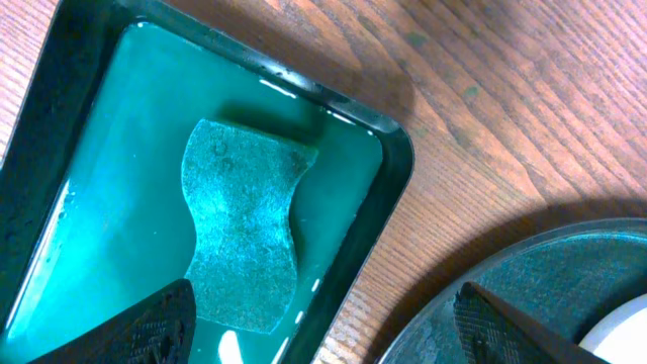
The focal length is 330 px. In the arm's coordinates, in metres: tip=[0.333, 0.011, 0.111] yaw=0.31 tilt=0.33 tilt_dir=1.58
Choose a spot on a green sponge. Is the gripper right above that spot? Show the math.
Green sponge: at (246, 166)
Where the gripper would land: (305, 209)
Gap right in the image ≈ -0.033 m
Gap up in the image ≈ 0.031 m
Image right, in the arm's axes = (cos(yaw), sin(yaw)) = (cos(0.31), sin(0.31)) = (0.952, 0.305)
Image up, in the arm's axes = (-sin(yaw), cos(yaw)) = (-0.305, 0.952)
Move = gap right × image right + gap up × image up = -0.033 × (0.952, 0.305) + 0.031 × (-0.305, 0.952) = (-0.041, 0.019) m
Target = tip + move = (0.333, 0.011) + (-0.041, 0.019) = (0.292, 0.030) m
Length of the move = √((-0.041)² + 0.019²) = 0.045 m
Lined up (within 0.02 m)? 0.045 ≥ 0.02, so no
